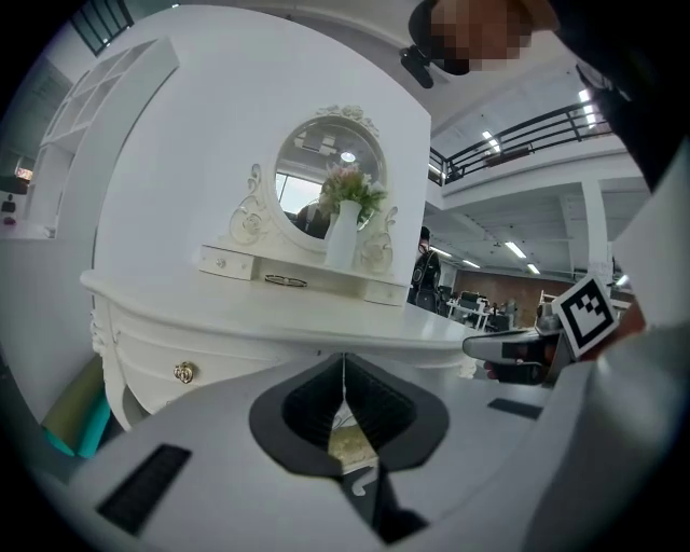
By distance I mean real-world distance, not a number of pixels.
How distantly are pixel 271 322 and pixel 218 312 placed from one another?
0.265 ft

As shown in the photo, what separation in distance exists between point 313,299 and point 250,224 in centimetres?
35.8

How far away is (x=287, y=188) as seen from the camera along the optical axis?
562 millimetres

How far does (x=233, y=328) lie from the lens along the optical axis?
178 mm

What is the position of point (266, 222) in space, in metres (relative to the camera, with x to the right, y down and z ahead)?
(-0.280, -0.187, 0.532)

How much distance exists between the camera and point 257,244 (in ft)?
1.74

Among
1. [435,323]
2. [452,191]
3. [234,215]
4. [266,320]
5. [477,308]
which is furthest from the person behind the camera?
[477,308]

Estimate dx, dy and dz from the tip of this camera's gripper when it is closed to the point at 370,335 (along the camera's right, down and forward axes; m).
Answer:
(0.031, 0.043, 0.136)

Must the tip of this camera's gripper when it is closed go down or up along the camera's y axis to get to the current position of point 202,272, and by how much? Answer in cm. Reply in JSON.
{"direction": "up", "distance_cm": 6.2}

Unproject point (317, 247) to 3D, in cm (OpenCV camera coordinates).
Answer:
(-10.4, -10.2, 59.0)

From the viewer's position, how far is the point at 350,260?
55.5cm

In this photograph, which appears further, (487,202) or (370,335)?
(487,202)

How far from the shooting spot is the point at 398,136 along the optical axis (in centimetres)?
66.0

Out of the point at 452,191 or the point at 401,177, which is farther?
the point at 452,191

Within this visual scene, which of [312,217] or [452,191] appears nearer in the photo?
[312,217]

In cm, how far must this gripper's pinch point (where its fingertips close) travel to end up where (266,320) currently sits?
16.3

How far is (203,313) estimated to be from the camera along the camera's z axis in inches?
7.05

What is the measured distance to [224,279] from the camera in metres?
0.38

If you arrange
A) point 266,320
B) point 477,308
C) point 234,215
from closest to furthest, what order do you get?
point 266,320, point 234,215, point 477,308

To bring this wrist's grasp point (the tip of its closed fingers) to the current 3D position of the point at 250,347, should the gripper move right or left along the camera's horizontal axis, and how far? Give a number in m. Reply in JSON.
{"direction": "left", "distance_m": 0.135}

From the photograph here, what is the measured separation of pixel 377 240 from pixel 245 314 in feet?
1.86

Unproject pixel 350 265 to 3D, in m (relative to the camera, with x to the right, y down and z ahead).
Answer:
(0.019, -0.032, 0.560)

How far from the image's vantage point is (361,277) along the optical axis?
52.8 cm

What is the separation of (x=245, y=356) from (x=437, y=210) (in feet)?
11.52

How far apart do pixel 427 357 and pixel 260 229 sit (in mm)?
614

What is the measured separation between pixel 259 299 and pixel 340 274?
0.32 meters

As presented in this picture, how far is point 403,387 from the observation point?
0.06m
